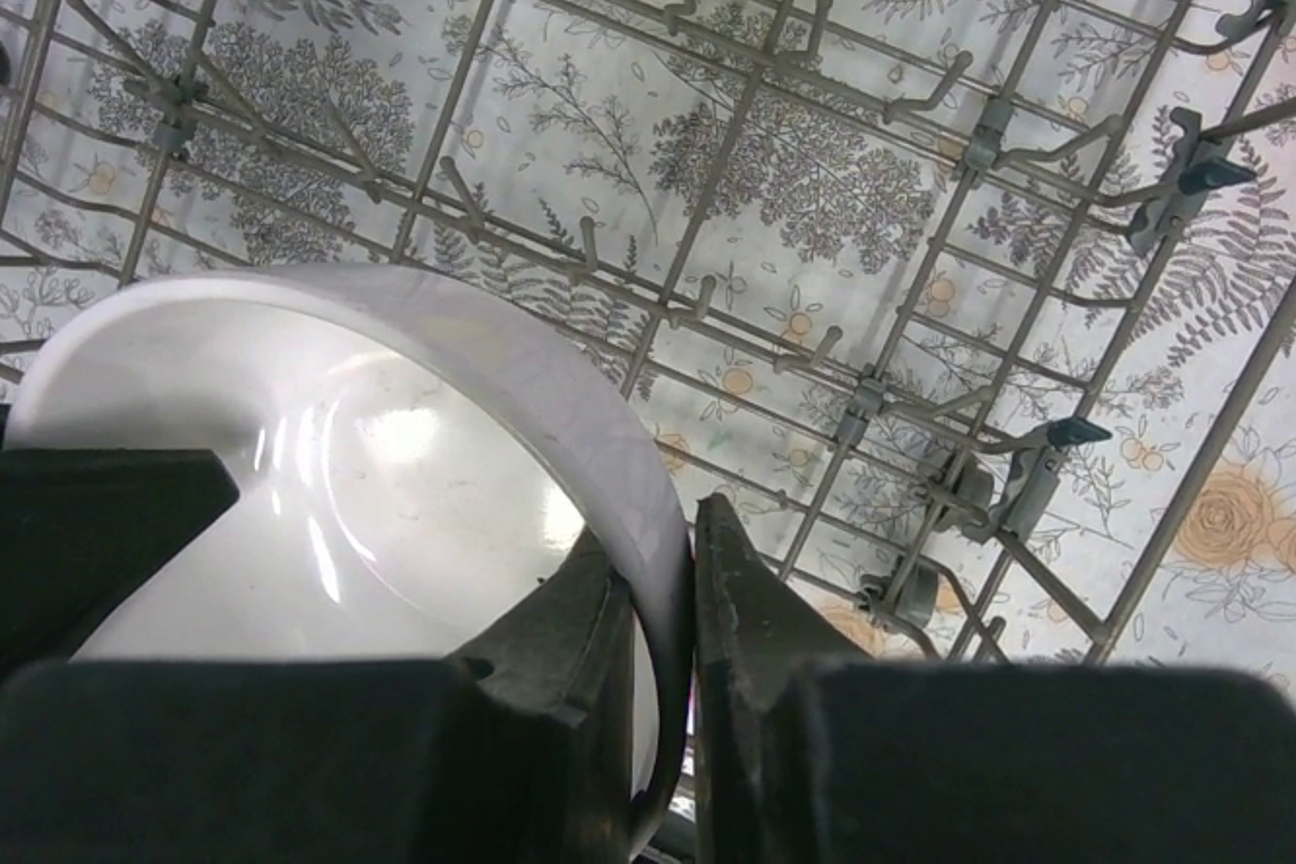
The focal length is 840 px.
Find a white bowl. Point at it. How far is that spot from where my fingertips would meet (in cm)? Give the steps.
Where the fingertips would meet: at (665, 510), depth ≈ 14.9 cm
White bowl: at (417, 431), depth ≈ 15.6 cm
Ahead = object depth - fingertip depth = 15.6 - 14.9 = 0.7 cm
Right of the fingertips ≈ -4.6 cm
Down from the fingertips ≈ -1.4 cm
Total distance = √(ahead² + right² + down²) = √(0.7² + (-4.6)² + (-1.4)²) = 4.9 cm
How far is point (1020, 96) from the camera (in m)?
0.338
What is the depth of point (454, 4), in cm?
36.2
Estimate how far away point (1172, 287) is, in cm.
34.6
